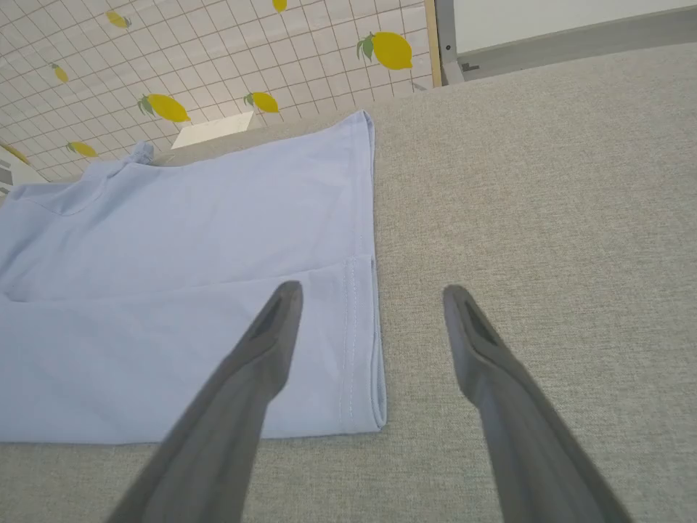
Calculate the distance from the surface at <315, 415> to the surface at <300, 156>. Answer: 8.9 inches
Say whether the surface at <315, 415> sits closer to the lens than the surface at <75, 267> does. Answer: yes
What distance separates the surface at <300, 156> from the camera? Answer: 13.0 inches
Which one is more distant from the lens: the surface at <673, 222> or the surface at <153, 54>? Answer: the surface at <153, 54>
Can you tell me whether the surface at <152, 61> or the surface at <398, 142> is closer to the camera? Answer: the surface at <398, 142>
